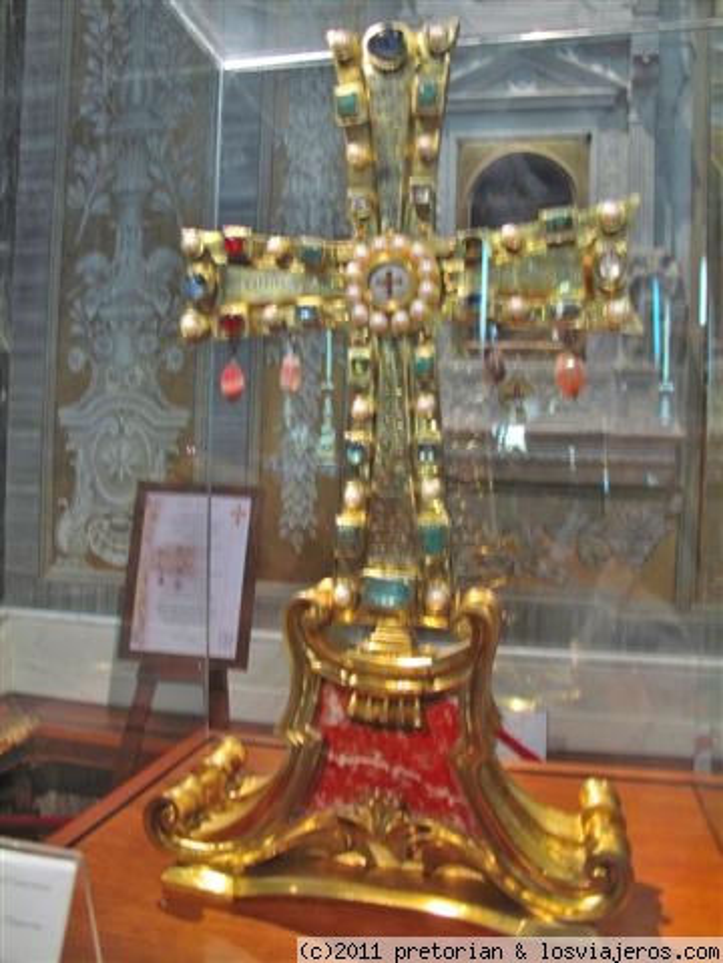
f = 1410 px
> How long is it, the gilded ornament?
59.2 centimetres
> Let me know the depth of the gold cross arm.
94.0 centimetres
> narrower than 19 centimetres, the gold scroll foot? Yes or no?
no
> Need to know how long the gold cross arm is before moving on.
29.4 centimetres
